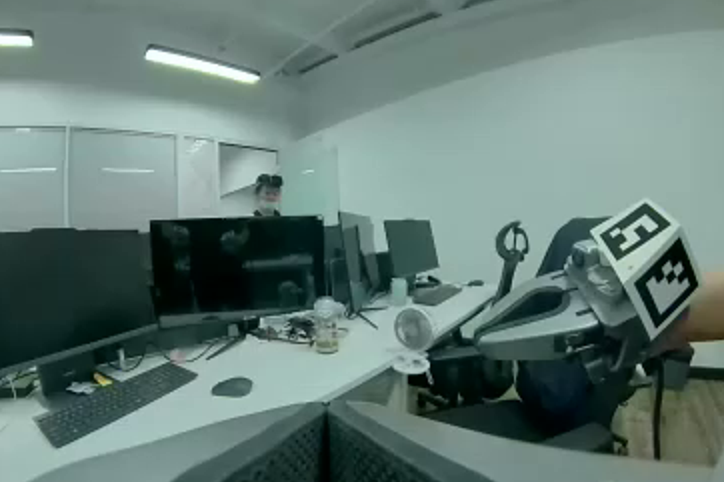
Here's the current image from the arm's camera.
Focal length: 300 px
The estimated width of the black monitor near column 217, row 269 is 355mm.
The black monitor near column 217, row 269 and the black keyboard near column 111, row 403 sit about 525mm from each other.
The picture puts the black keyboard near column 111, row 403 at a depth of 592mm.
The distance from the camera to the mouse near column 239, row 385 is 735mm.
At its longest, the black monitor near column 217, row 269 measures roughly 602mm.
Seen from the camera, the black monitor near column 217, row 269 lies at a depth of 990mm.
